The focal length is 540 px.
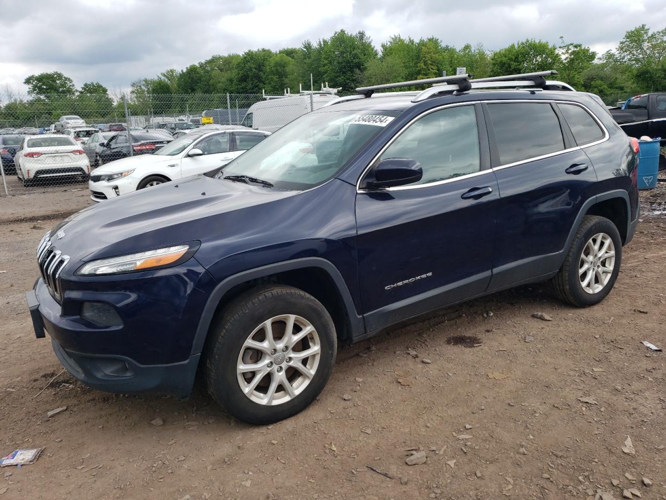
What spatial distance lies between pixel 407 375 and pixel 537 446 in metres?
1.00

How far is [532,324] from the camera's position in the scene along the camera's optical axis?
14.4ft

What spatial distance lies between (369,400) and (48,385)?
217 cm

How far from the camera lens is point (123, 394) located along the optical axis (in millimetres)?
3397

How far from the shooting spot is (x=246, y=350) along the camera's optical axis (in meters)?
2.96

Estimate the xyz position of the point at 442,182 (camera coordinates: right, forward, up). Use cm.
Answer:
(73, 362, 45)

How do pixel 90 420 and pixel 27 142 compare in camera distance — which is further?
pixel 27 142

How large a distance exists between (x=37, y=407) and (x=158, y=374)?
119cm

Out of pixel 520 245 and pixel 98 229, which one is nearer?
pixel 98 229

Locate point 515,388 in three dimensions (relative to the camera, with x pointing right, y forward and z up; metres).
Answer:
(1.15, 3.41, -0.87)

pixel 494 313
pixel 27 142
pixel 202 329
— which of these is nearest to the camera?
pixel 202 329

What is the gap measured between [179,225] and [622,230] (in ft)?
12.7

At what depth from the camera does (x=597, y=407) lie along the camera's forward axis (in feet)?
10.4

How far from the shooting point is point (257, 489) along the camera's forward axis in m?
2.61

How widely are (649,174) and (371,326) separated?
8265mm

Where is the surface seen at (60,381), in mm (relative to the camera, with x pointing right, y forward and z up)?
(-1865, 3710, -897)

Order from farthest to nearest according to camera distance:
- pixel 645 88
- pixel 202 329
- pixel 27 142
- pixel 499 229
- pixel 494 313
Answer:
pixel 645 88, pixel 27 142, pixel 494 313, pixel 499 229, pixel 202 329

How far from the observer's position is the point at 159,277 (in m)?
2.69

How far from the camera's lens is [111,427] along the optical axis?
10.4ft

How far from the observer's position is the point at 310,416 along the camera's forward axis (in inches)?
126

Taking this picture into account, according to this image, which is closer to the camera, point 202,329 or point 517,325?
point 202,329

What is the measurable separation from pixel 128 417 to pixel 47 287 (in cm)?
93

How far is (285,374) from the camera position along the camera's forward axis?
309 centimetres
